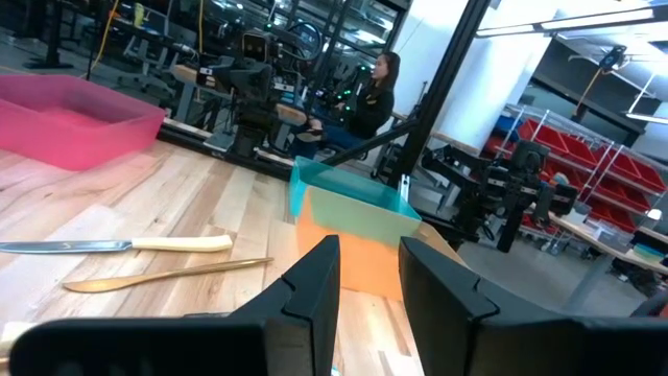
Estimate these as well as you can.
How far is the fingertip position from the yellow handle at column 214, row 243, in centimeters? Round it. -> 36 centimeters
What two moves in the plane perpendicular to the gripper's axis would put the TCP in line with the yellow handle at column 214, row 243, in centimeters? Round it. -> left: 17 centimeters; down: 15 centimeters
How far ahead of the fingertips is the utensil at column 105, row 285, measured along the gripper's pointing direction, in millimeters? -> 158 millimeters
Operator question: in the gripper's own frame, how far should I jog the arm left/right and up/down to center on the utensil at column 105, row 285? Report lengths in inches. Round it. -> left: 9 inches; down: 5 inches
